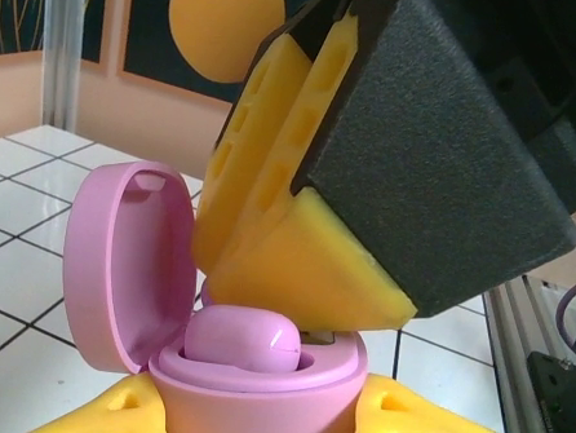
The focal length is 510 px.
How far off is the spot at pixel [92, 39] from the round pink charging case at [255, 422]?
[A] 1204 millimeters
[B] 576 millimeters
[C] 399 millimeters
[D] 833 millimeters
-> D
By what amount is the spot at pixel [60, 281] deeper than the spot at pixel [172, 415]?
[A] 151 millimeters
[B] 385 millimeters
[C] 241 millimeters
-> B
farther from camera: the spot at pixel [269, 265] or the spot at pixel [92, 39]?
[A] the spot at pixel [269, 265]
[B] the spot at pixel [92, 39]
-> B
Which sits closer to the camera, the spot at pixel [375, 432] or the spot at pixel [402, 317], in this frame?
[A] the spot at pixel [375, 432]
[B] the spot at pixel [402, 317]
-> A
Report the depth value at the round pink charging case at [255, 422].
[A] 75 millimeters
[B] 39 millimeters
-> A
